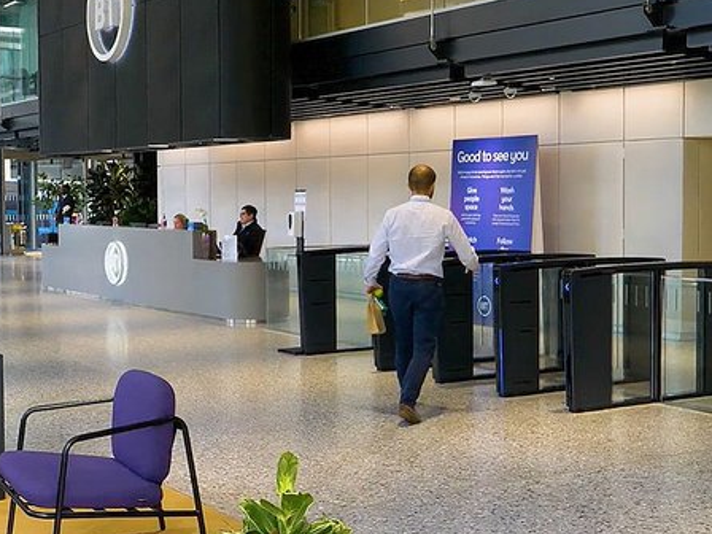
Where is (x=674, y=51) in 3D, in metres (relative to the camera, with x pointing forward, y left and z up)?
(9.84, -2.60, 1.77)

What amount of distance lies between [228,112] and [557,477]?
7359 mm

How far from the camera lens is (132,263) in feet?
50.4

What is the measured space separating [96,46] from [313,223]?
425 centimetres

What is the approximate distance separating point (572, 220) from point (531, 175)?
2.48 ft

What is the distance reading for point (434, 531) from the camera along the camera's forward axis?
16.9ft

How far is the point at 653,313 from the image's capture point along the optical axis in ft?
27.5

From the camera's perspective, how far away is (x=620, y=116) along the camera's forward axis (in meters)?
12.8

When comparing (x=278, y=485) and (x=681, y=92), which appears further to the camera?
(x=681, y=92)

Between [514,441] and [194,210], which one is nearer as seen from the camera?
[514,441]

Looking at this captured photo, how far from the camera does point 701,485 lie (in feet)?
19.8

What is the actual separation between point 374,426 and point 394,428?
0.13 meters

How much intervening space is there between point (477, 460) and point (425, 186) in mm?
1854

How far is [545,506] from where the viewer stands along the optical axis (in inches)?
221

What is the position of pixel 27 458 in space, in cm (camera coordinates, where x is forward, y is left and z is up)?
(452, 127, -74)

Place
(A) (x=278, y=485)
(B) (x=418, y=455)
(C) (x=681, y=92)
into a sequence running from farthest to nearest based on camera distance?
(C) (x=681, y=92) → (B) (x=418, y=455) → (A) (x=278, y=485)

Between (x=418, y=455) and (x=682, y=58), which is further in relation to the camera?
(x=682, y=58)

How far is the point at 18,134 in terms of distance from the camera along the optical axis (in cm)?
2256

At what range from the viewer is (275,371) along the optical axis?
9.73 metres

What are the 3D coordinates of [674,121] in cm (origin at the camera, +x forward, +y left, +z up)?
(1232, -326, 149)

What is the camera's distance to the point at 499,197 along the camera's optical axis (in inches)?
536

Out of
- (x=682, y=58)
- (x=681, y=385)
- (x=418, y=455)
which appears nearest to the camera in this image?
(x=418, y=455)

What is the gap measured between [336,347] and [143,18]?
551 cm
